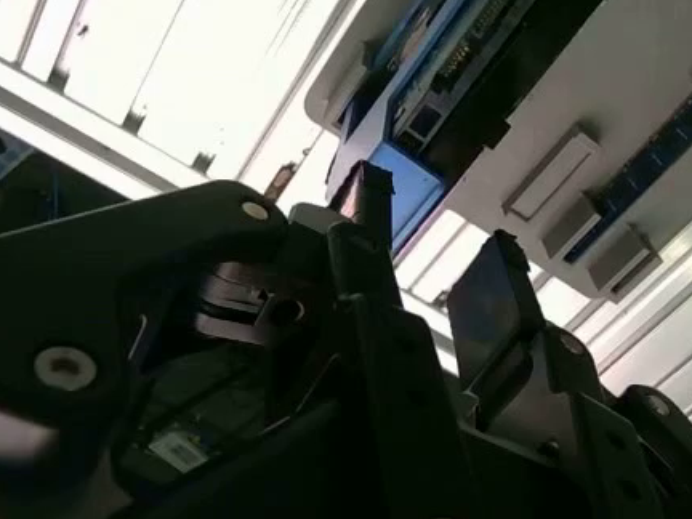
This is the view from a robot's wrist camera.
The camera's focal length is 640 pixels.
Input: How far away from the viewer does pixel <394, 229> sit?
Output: Roughly 17.9 cm from the viewpoint.
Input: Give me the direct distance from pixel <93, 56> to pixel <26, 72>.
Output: My estimate is 3.6 cm.
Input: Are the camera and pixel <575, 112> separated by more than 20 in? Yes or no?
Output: no
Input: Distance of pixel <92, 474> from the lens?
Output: 7.3 cm from the camera.
